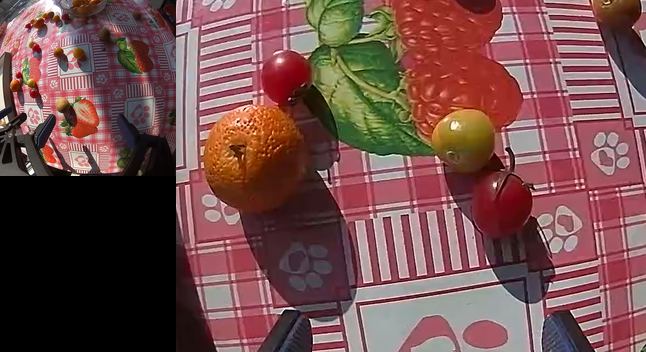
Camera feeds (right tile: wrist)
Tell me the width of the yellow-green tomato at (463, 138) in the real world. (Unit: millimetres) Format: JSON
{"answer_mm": 22}

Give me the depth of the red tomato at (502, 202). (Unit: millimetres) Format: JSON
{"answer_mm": 139}

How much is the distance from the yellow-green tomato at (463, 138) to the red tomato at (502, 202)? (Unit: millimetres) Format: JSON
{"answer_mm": 25}

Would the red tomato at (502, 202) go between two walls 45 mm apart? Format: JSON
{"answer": true}

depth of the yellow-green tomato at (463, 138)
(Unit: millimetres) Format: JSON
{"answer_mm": 141}

